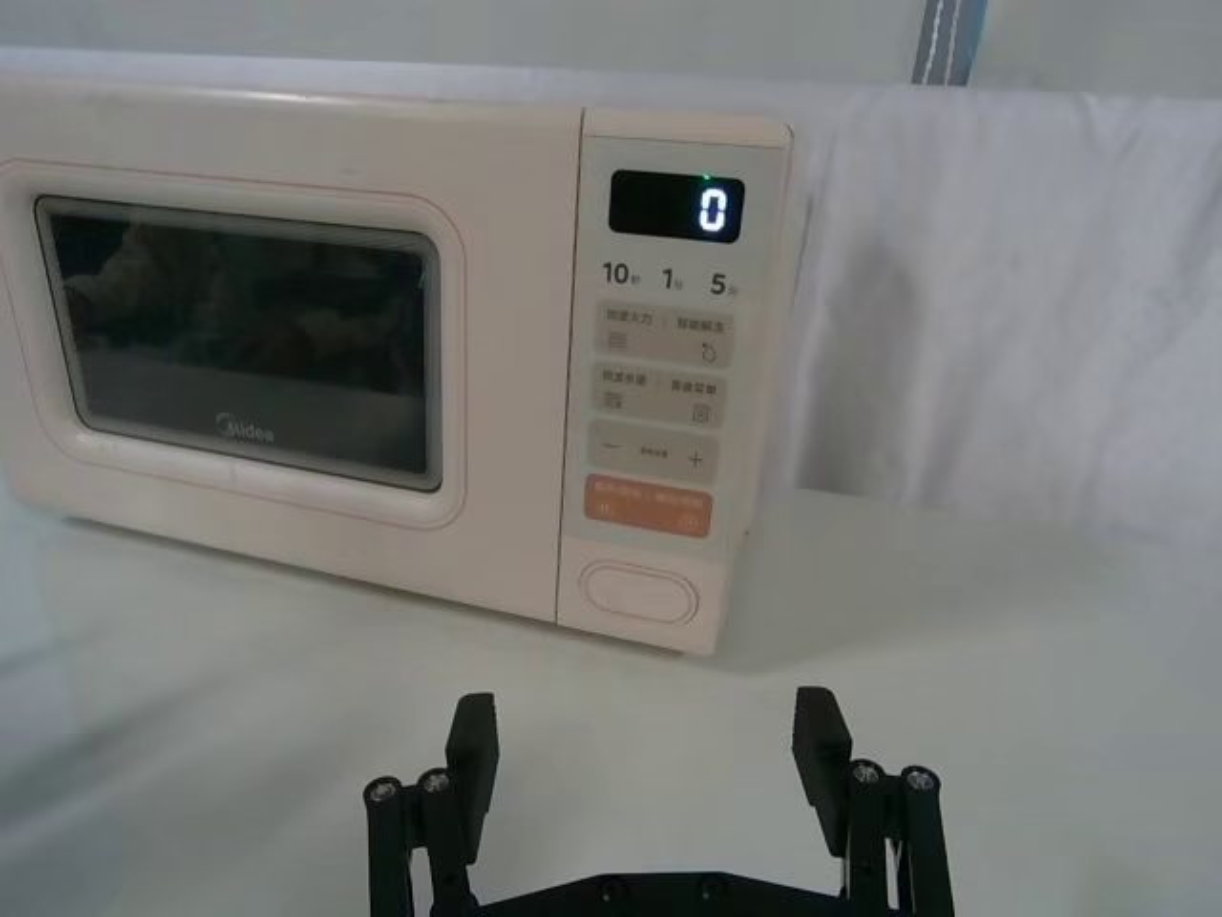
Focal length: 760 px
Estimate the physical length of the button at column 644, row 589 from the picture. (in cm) 5.6 cm
